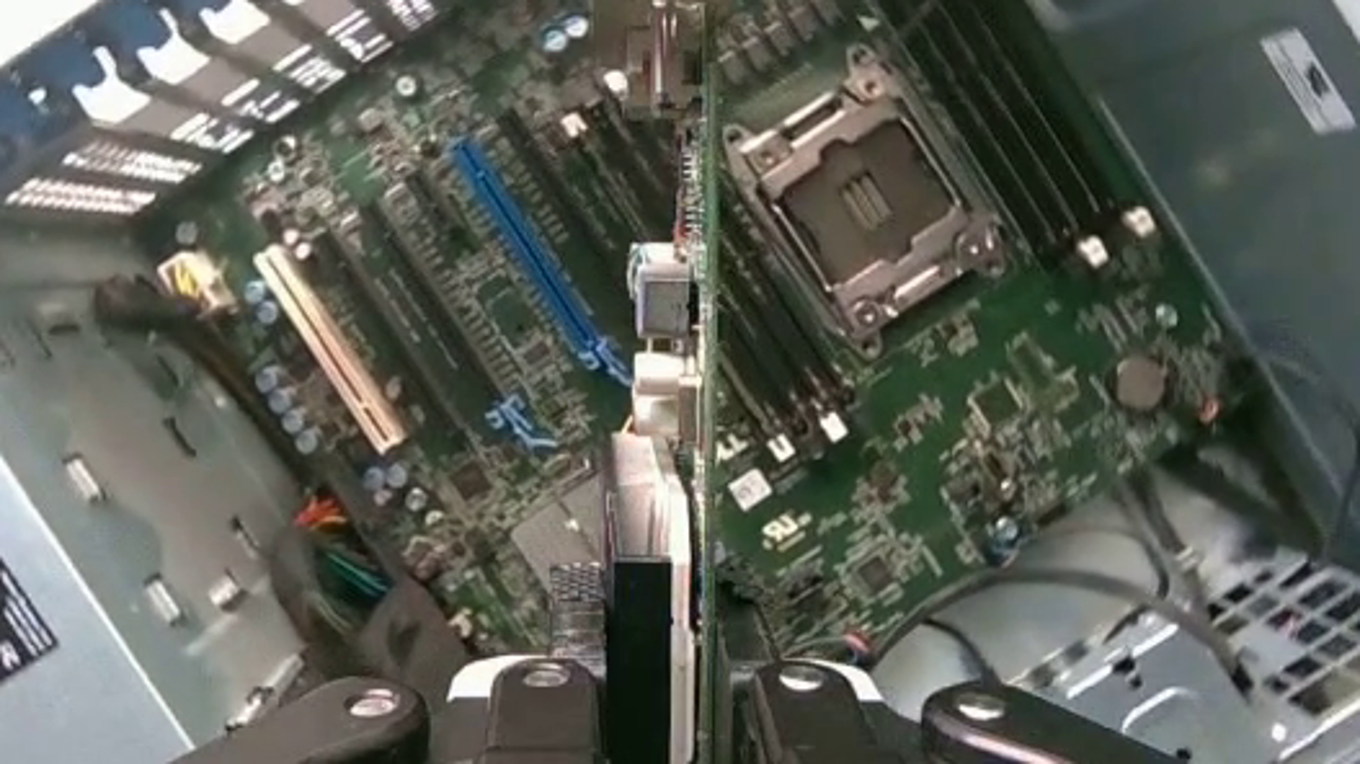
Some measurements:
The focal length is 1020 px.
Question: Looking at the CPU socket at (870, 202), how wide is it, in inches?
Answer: 3.0

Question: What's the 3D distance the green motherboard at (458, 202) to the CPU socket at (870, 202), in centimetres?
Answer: 15.5

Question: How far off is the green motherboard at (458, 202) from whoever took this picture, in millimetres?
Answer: 383

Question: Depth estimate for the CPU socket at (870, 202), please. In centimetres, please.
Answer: 38.1

